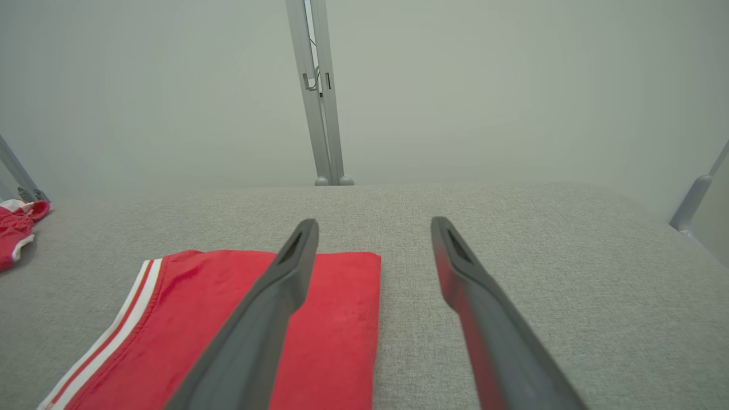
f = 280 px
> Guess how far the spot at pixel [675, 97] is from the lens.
About 596 mm.
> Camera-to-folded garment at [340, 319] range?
Roughly 214 mm from the viewpoint.
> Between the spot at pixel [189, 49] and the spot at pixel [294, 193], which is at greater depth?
The farther one is the spot at pixel [189, 49].
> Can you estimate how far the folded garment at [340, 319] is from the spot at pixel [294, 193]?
The distance is about 275 mm.
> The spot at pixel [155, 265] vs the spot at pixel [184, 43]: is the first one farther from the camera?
nope
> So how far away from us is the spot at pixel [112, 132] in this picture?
It's about 750 mm away.
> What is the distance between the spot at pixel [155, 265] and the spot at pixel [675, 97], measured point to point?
999 mm
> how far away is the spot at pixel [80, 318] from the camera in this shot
It's about 257 mm away.
